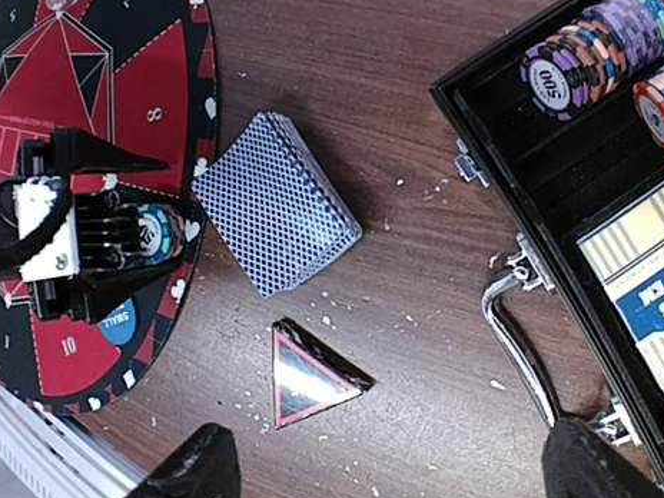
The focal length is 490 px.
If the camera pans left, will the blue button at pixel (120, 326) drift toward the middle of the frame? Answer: yes
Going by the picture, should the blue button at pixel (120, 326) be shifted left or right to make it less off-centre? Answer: right
